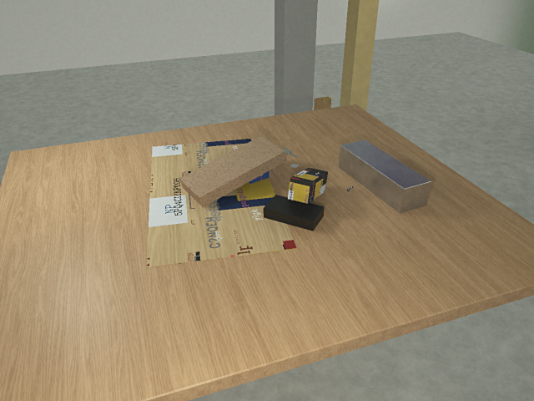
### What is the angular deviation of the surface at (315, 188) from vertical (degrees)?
0°

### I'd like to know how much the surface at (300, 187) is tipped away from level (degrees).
76°

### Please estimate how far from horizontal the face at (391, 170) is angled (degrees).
0°

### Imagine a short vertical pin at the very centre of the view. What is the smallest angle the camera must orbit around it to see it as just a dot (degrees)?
58°

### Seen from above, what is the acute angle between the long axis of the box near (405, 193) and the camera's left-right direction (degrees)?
64°

